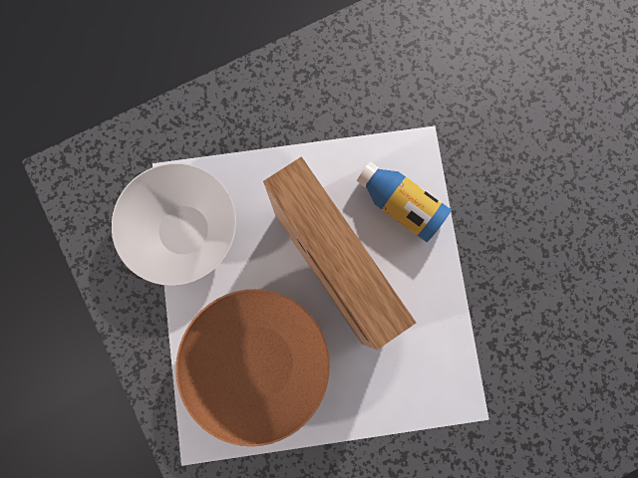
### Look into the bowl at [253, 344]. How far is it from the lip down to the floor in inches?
1.8

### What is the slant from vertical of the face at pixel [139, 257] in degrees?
41

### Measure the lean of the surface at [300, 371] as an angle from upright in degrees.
66

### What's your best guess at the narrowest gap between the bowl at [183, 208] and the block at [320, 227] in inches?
1.8

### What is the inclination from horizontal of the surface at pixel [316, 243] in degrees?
0

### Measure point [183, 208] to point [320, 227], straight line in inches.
9.7

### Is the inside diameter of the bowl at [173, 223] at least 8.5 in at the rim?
No

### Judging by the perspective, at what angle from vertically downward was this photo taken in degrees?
9

